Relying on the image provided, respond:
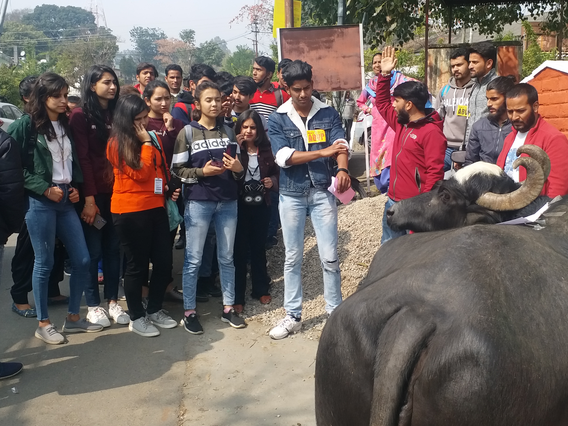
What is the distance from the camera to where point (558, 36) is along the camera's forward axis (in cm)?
1180

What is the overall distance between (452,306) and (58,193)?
3937 millimetres

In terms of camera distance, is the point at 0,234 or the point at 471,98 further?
the point at 471,98

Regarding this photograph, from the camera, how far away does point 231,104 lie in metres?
6.42

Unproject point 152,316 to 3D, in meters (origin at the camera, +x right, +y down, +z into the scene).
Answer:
(-1.21, 0.96, 5.57)

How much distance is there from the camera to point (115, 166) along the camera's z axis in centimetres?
513

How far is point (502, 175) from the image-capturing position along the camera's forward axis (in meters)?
3.21

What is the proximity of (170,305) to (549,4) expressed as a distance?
9.13 metres

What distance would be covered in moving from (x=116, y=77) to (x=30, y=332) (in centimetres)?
243

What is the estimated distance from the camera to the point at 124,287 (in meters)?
5.27

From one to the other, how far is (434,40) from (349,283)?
2239 cm

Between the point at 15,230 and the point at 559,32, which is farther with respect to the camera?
the point at 559,32

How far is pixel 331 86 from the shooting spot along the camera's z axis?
767 centimetres

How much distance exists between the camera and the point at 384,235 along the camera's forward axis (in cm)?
520

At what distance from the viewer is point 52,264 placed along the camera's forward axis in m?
5.06

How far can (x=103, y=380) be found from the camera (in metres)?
4.55

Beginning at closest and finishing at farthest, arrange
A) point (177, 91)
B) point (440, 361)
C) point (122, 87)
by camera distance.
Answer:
point (440, 361) → point (122, 87) → point (177, 91)

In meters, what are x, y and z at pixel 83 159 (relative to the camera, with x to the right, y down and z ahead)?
(-1.77, -0.48, 5.39)

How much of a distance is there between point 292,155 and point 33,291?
2430mm

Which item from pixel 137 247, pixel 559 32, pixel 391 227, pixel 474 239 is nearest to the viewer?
pixel 474 239

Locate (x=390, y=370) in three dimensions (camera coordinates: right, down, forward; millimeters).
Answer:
(333, 493, 1807)

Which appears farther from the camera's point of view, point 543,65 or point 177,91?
point 177,91

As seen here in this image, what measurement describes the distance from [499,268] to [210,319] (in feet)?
13.8
